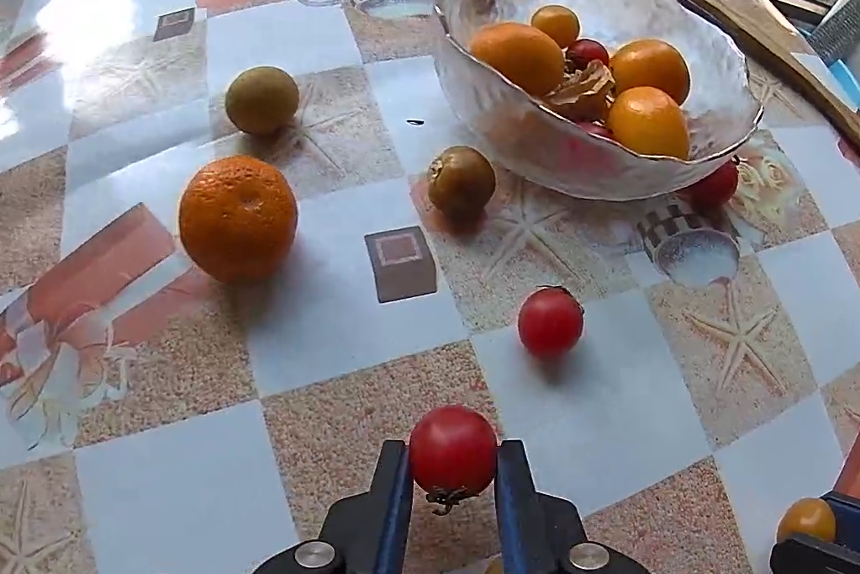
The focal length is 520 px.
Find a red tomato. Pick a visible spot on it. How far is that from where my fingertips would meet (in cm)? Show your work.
Where the fingertips would meet: pixel (453, 458), depth ≈ 13.1 cm
Red tomato: pixel (454, 451), depth ≈ 11.2 cm
Forward = object depth − fingertip depth = 11.2 − 13.1 = -1.9 cm
Right of the fingertips ≈ 0.0 cm
Down from the fingertips ≈ -0.7 cm
Straight-line distance = √(forward² + right² + down²) = √((-1.9)² + 0.0² + (-0.7)²) = 2.0 cm
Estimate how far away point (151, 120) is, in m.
0.17
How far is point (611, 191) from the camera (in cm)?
16.0
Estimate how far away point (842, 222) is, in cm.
21.2
